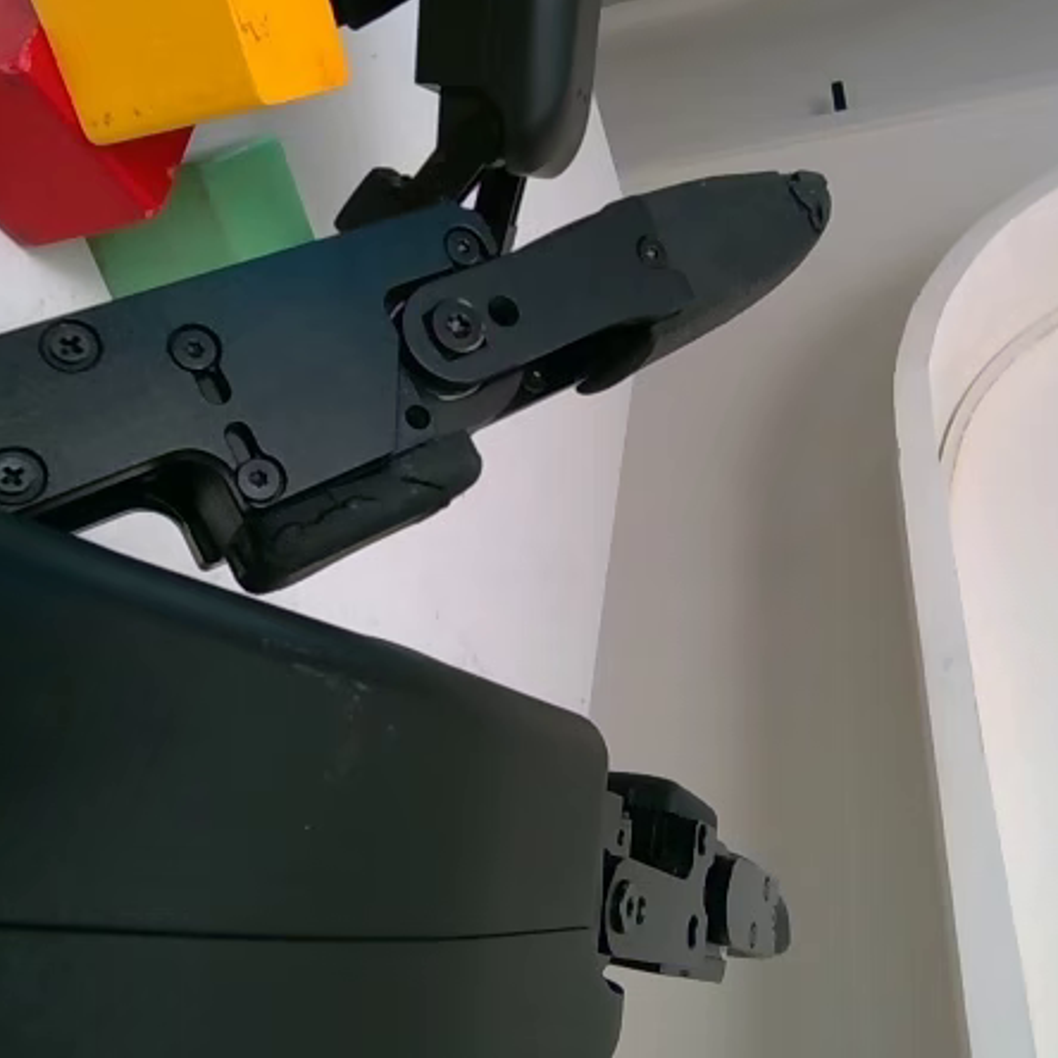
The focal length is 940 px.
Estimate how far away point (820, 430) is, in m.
0.821
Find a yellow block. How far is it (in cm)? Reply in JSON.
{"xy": [184, 20], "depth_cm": 20.5}
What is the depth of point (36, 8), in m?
0.211
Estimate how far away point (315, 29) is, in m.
0.232
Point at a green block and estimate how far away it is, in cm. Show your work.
Pixel: (237, 206)
Edge pixels: (91, 251), (296, 188)
Size in the image = sqrt((296 - 91)**2 + (251 - 188)**2) = 214 px
Real size ~ 6.6 cm
Distance from the camera = focal length * real size / size in the image = 940 * 6.6 / 214 = 29.0 cm
